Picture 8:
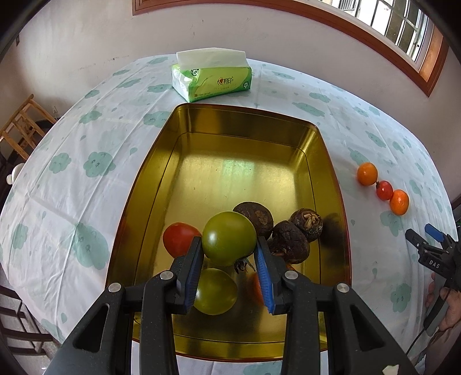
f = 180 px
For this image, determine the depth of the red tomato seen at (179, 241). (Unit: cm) 13.1
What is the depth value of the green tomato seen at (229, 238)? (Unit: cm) 10.2
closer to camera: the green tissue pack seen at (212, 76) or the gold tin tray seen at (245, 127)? gold tin tray
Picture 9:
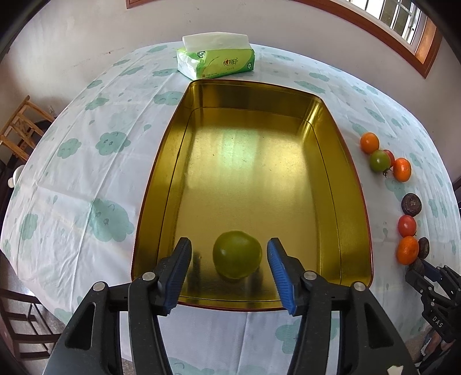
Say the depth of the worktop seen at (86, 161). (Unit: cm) 18.5
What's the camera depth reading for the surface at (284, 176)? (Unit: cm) 18.6
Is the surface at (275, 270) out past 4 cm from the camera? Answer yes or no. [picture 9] yes
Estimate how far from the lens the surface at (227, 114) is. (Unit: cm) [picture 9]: 22.6
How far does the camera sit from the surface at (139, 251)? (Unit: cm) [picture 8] 14.1
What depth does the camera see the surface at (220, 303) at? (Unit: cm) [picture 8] 10.9
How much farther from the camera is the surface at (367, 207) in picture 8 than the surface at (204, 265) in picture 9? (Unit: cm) 5.5
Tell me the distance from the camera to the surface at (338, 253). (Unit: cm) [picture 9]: 14.8
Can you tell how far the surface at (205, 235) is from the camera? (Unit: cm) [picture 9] 15.4
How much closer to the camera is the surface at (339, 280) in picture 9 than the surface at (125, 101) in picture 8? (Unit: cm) 14.2
